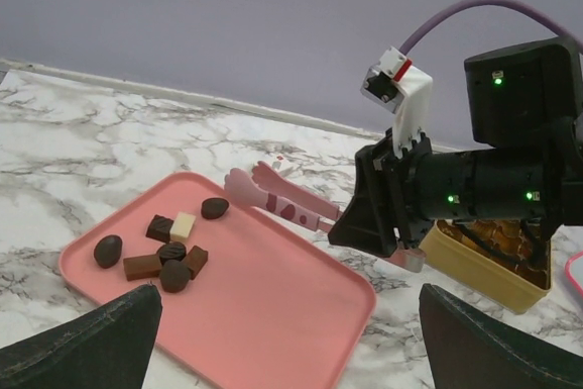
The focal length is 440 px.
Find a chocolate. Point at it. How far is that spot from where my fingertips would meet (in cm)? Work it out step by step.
Where the fingertips would meet: pixel (288, 294), depth ≈ 14.9 cm
Chocolate: pixel (108, 249), depth ≈ 44.5 cm
Forward = object depth − fingertip depth = 44.5 − 14.9 = 29.6 cm
Right of the fingertips ≈ -19.9 cm
Down from the fingertips ≈ -0.8 cm
Straight-line distance = √(forward² + right² + down²) = √(29.6² + (-19.9)² + (-0.8)²) = 35.7 cm
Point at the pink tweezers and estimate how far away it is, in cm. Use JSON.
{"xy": [262, 190], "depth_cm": 47.5}
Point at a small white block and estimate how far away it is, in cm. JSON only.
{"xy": [182, 225], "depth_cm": 50.4}
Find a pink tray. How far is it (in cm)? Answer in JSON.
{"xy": [262, 324], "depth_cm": 46.9}
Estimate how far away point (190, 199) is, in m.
0.555
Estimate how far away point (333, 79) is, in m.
0.743
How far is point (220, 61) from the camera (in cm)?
69.4
